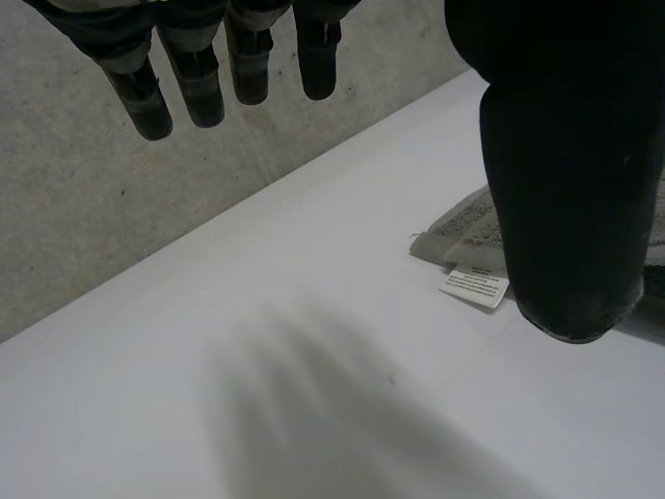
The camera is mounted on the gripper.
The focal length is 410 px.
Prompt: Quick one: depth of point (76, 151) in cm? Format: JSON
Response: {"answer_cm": 55.7}

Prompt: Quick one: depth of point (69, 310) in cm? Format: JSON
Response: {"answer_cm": 56.4}

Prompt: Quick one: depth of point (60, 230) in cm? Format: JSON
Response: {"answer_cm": 56.8}

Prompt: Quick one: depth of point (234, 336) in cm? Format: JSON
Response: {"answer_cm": 35.0}

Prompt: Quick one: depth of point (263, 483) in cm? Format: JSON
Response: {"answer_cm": 22.1}

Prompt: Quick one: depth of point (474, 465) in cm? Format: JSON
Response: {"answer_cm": 19.1}

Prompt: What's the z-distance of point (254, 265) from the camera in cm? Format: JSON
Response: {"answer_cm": 45.4}

